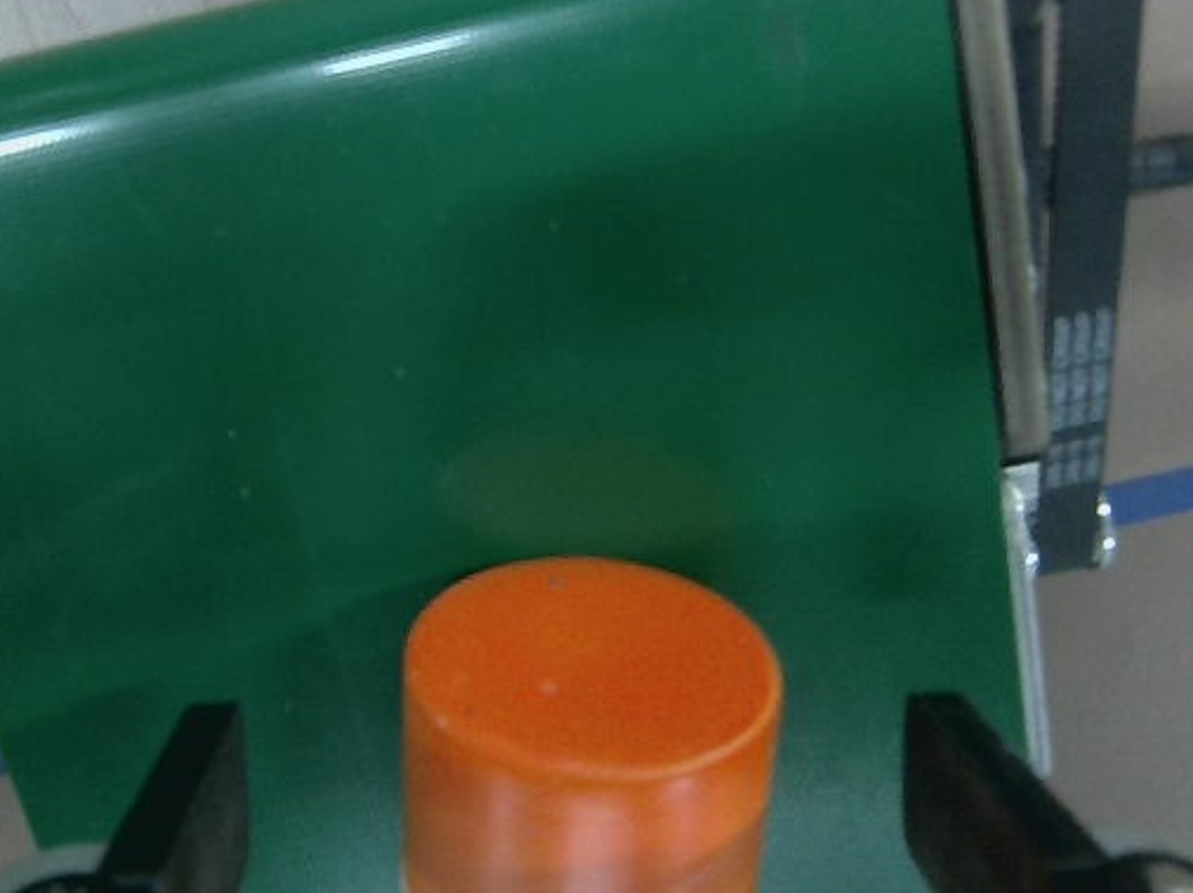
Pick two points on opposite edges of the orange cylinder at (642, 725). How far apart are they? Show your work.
Real size ≈ 4.6 cm
Edge pixels: (404, 725), (779, 725)
Size in pixels = 779 − 404 = 375 px
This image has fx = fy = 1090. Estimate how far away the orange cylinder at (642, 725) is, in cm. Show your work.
Depth = focal length × real size / size in pixels = 1090 × 4.6 / 375 = 13.4 cm
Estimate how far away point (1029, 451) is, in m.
0.15
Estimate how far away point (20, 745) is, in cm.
16.3
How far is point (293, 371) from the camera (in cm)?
14.8
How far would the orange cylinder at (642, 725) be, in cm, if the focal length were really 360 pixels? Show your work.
Depth = focal length × real size / size in pixels = 360 × 4.6 / 375 = 4.4 cm
